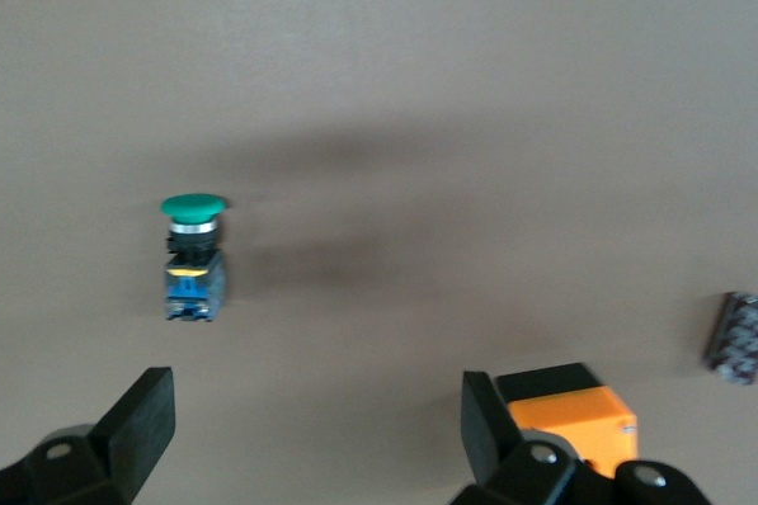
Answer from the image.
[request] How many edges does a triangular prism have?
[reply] A triangular prism has nine edges.
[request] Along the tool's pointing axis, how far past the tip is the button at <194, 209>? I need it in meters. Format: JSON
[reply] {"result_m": 0.147}
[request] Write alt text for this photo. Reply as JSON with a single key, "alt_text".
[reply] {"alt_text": "Wrist-camera view of a plain grey-beige surface with a green-topped push button, an orange and black object, a dark patterned object at the right edge, and two black gripper fingers at the bottom."}
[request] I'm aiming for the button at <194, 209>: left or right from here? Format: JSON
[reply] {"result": "left"}
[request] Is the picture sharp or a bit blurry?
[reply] The picture is a bit blurry, with soft edges on the objects.
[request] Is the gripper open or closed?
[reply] The gripper is open, with a wide gap between its two fingers.
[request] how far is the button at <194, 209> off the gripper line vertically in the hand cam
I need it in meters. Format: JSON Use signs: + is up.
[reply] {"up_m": 0.040}
